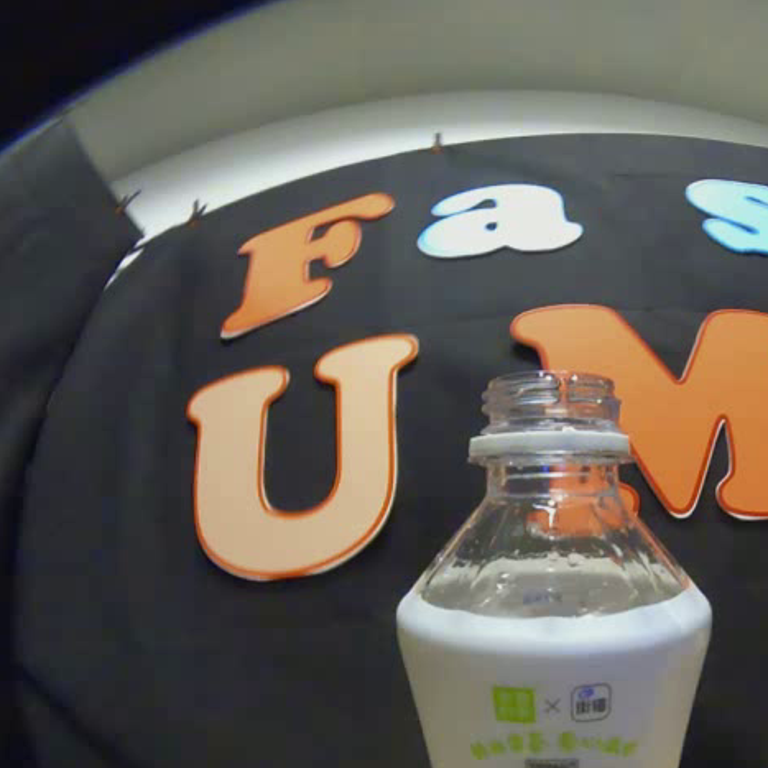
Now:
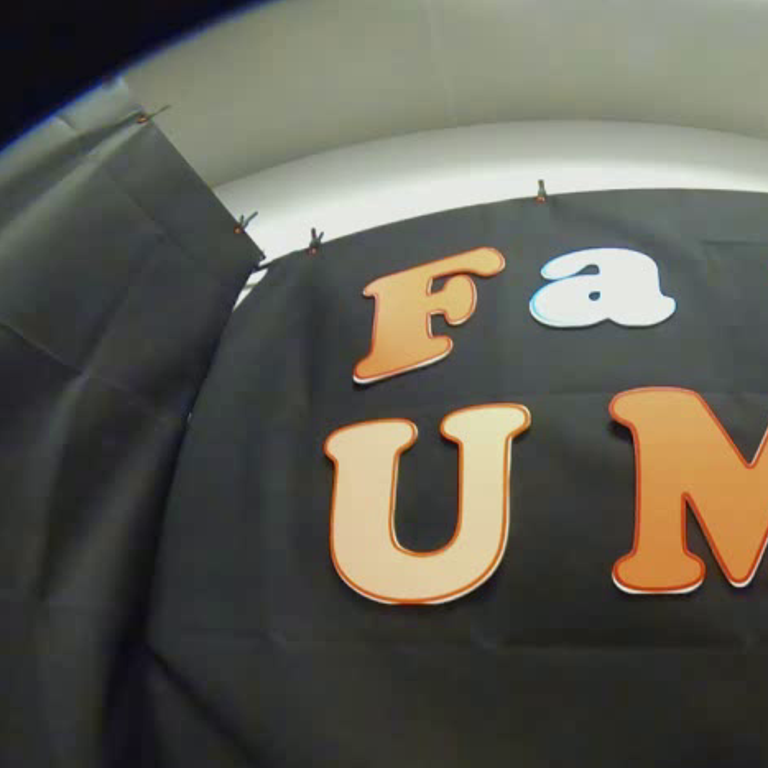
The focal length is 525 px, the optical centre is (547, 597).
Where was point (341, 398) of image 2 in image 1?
[207, 357]
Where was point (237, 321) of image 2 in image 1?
[107, 298]
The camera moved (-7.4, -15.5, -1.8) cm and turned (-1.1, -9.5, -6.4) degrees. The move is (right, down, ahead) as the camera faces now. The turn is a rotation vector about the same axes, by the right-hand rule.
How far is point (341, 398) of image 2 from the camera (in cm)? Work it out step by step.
Same point in image 1: (207, 357)
Lens distortion: too large to triangulate
Depth ≈ 71.5 cm
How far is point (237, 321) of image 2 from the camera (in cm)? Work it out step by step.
Same point in image 1: (107, 298)
Lens distortion: too large to triangulate
Depth ≈ 75.6 cm
